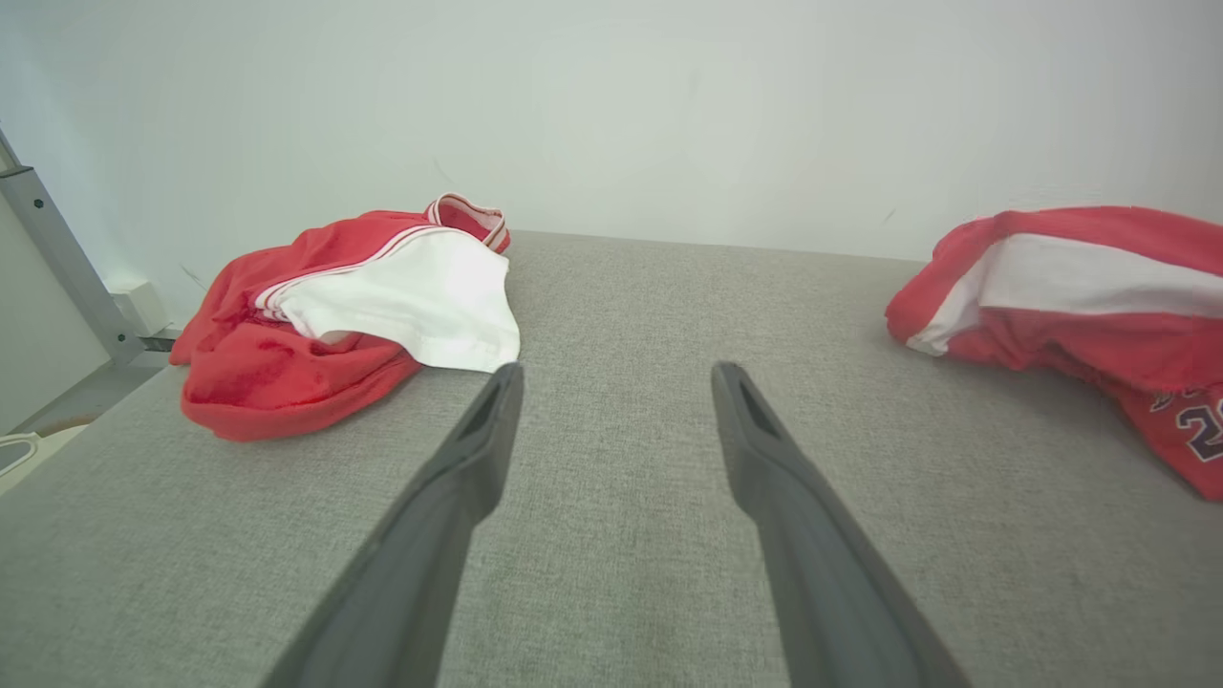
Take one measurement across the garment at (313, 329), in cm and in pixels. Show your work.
True size ≈ 16.8 cm
Edge pixels: (190, 371), (506, 264)
Size in pixels = √((506 - 190)² + (371 - 264)²) = 334 px
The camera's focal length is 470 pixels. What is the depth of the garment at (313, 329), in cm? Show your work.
Depth = focal length × true size / size in pixels = 470 × 16.8 / 334 = 23.6 cm
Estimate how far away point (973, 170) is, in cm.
53.6
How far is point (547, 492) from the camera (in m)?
0.208
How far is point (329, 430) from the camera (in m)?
0.235
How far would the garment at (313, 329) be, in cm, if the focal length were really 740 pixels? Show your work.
Depth = focal length × true size / size in pixels = 740 × 16.8 / 334 = 37.2 cm
